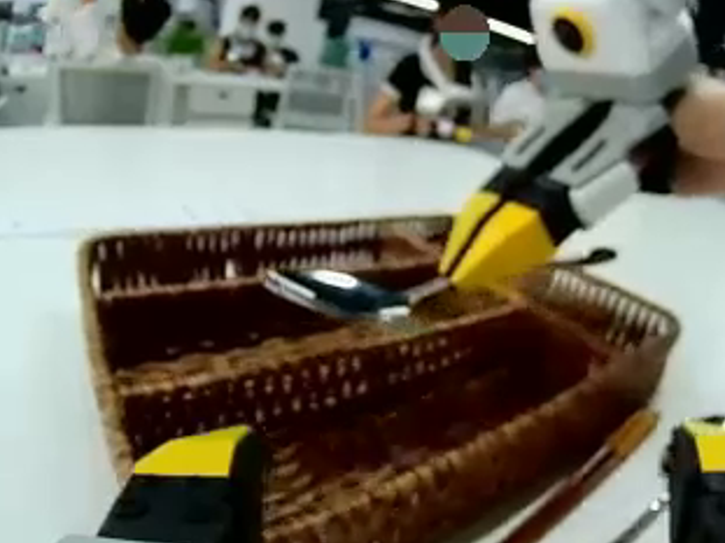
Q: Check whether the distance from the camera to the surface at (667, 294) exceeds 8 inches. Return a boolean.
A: true
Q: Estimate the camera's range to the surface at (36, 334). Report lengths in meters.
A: 0.267 meters.
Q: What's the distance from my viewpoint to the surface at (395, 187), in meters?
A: It's roughly 0.750 meters from the lens.
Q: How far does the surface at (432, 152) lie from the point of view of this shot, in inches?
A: Close to 45.2 inches.
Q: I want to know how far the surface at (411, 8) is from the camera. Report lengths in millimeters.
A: Roughly 4132 millimeters.
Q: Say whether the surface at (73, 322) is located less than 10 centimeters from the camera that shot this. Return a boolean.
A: false
